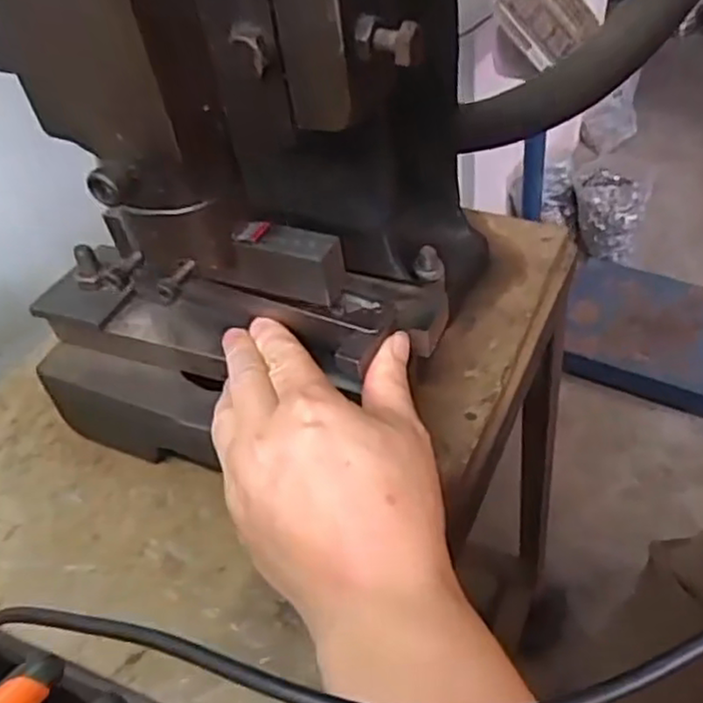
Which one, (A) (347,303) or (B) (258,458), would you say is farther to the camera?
(A) (347,303)

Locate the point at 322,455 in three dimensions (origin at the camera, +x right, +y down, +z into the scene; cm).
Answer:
(-1.0, 3.9, 25.2)

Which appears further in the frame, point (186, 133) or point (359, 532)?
point (186, 133)

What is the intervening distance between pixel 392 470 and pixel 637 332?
3.849ft

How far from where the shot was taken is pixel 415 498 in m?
0.246

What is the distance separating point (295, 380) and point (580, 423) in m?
1.080

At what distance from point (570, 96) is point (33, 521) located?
40.1cm

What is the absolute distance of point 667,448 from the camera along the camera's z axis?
1.168 m

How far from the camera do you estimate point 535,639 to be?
39.15 inches

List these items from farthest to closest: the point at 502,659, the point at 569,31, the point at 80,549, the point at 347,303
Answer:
1. the point at 569,31
2. the point at 80,549
3. the point at 347,303
4. the point at 502,659

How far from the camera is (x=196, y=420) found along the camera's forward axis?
346mm

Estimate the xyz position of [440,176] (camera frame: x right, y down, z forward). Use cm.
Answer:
(6.5, -12.3, 48.2)

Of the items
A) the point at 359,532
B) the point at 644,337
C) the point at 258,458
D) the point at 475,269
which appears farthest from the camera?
the point at 644,337

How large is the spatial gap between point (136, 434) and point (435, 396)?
169mm

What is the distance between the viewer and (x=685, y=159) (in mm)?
1895

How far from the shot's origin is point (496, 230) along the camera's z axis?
1.684ft

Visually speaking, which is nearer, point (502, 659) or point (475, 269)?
point (502, 659)

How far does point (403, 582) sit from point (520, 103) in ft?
1.126

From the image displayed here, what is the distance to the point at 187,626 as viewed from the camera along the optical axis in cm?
32.6

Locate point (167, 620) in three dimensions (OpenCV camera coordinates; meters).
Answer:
(-0.085, 0.128, 0.329)

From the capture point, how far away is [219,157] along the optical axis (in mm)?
278

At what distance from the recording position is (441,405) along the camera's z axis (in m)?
0.402

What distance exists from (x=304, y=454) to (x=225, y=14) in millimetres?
151
